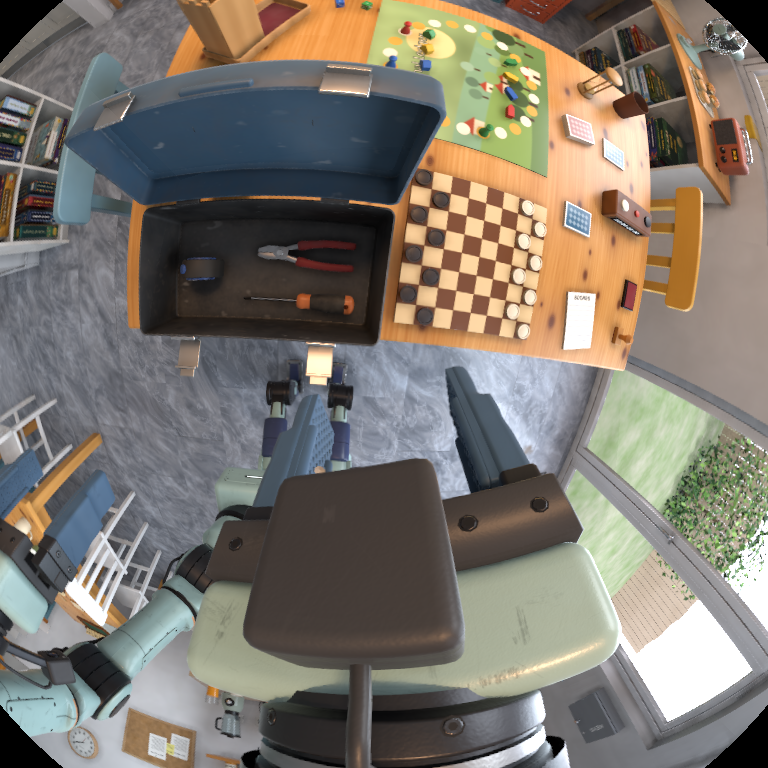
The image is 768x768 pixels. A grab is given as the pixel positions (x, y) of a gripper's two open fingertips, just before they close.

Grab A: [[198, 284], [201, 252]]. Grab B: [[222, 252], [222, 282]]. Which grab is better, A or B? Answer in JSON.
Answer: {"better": "A", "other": "slips"}

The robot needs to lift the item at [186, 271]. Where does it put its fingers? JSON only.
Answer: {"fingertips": [[201, 285], [203, 251]]}

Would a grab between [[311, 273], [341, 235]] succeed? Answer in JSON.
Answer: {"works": false, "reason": "blocked"}

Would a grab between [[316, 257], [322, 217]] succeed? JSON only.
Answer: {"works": false, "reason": "blocked"}

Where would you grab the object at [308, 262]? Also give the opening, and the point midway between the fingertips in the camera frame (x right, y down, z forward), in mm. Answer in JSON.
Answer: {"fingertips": [[303, 273], [309, 233]], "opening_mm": 74, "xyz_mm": [-137, -230, 486]}

